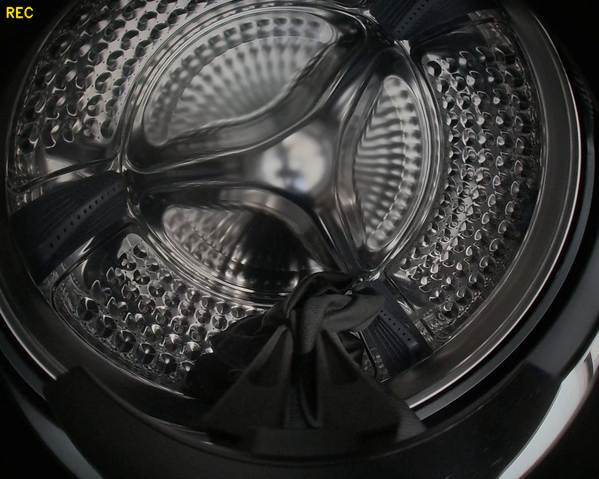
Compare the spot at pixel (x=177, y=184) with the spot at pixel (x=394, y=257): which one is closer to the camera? The spot at pixel (x=177, y=184), by the look of it.
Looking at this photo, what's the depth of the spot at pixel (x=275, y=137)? I'd say 0.157 meters.
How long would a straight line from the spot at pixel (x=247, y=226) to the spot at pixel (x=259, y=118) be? The distance is about 0.147 meters.
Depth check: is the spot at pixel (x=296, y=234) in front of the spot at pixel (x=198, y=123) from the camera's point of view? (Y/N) N.
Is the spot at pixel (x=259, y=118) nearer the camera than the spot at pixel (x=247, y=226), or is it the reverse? The spot at pixel (x=259, y=118) is nearer the lens.
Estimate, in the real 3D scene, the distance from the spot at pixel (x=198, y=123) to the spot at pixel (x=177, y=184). About 0.084 meters.
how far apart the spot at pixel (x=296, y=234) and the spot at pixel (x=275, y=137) Just about 0.135 meters.
